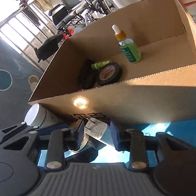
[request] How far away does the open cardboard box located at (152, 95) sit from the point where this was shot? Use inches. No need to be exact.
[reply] 6 inches
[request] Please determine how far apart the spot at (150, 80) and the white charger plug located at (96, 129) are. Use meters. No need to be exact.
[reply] 0.12 meters
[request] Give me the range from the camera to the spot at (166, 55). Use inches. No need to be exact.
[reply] 11 inches
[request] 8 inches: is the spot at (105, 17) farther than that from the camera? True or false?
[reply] true
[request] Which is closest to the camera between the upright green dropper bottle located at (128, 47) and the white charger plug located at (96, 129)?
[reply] the white charger plug
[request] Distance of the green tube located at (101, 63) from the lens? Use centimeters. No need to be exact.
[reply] 38 centimeters
